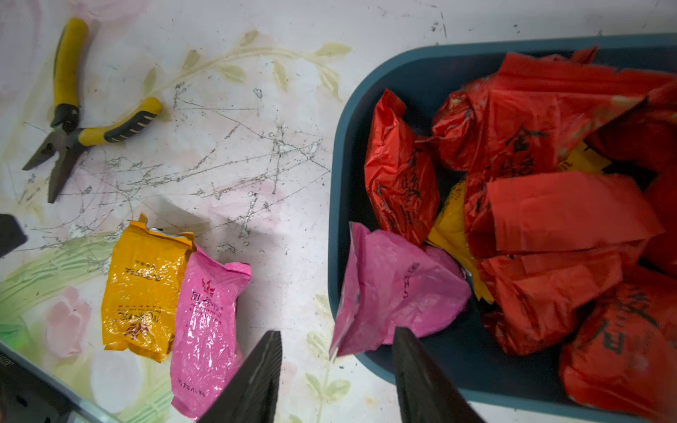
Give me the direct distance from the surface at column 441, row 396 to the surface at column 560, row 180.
10.6 cm
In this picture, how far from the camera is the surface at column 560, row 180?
10.8 cm
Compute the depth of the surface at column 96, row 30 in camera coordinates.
22.7 cm
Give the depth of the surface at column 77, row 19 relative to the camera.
21.5 cm
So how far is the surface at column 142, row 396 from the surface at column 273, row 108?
27.8 cm
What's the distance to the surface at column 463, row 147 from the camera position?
13.7 cm
